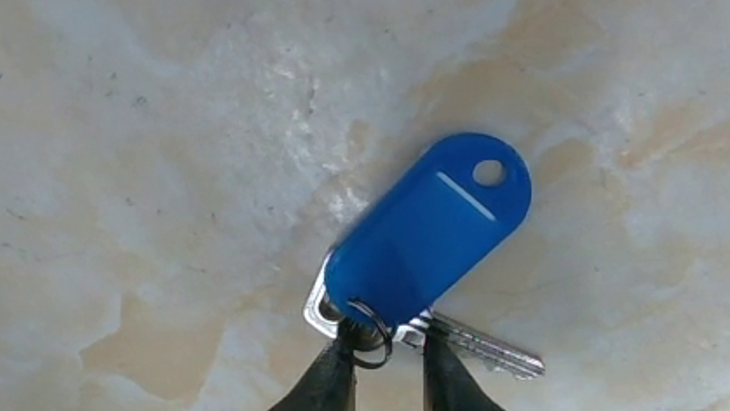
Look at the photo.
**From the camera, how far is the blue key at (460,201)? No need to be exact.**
12 cm or so.

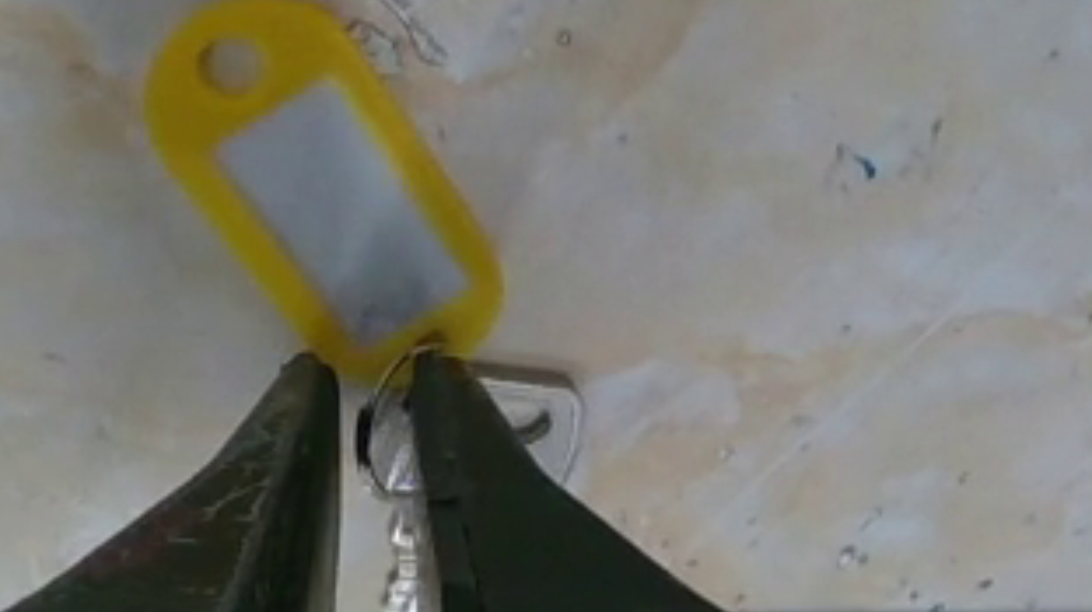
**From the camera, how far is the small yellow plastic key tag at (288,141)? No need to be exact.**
14 cm or so.

